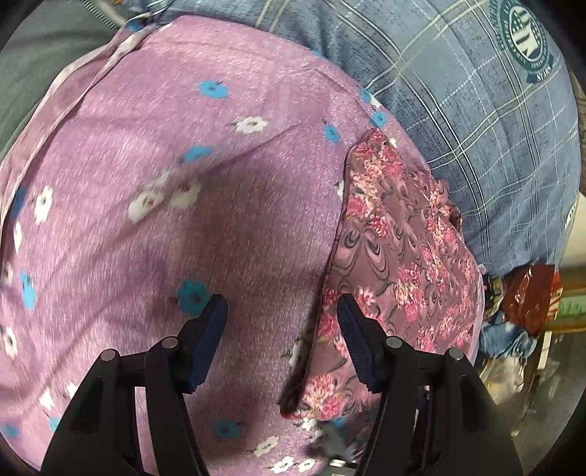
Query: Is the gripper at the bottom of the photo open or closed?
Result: The gripper is open.
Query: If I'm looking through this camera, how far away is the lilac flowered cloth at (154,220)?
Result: Roughly 11 centimeters.
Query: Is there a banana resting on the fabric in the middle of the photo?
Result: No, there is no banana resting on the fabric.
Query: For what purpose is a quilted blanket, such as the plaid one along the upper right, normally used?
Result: It is normally used to keep a person warm, especially in bed.
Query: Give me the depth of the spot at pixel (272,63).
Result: Roughly 15 centimeters.
